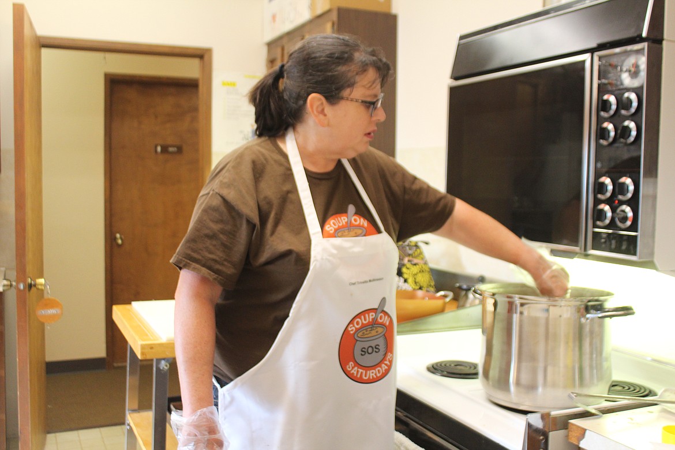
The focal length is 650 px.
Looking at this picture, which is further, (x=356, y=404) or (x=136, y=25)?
(x=136, y=25)

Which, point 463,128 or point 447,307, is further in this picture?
point 447,307

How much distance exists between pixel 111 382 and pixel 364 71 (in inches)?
143

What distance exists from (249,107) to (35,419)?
1.97 metres

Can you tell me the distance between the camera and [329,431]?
1326 mm

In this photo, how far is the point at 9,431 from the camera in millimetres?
3146

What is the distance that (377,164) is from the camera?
4.92 feet

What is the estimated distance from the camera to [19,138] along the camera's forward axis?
2.41 metres

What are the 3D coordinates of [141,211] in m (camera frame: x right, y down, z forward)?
(-1.42, -0.10, 4.68)

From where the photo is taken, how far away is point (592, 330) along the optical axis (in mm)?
1224

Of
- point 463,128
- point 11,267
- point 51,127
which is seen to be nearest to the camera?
point 463,128

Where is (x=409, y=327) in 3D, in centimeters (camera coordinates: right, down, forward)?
(21, 30, 191)

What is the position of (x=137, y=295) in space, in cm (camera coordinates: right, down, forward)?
(-145, 51, 470)

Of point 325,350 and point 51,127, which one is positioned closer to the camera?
point 325,350

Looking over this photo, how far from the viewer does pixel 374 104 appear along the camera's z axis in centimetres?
135

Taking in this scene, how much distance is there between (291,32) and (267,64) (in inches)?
15.4

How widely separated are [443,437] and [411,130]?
5.82 feet

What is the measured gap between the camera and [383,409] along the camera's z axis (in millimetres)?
1362

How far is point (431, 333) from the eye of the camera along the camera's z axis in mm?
1912

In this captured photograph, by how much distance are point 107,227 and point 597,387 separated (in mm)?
3906

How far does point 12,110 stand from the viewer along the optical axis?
10.1 ft

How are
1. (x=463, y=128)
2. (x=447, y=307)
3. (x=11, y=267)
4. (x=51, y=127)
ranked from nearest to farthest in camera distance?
(x=463, y=128), (x=447, y=307), (x=11, y=267), (x=51, y=127)

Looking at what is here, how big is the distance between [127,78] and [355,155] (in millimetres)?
3632
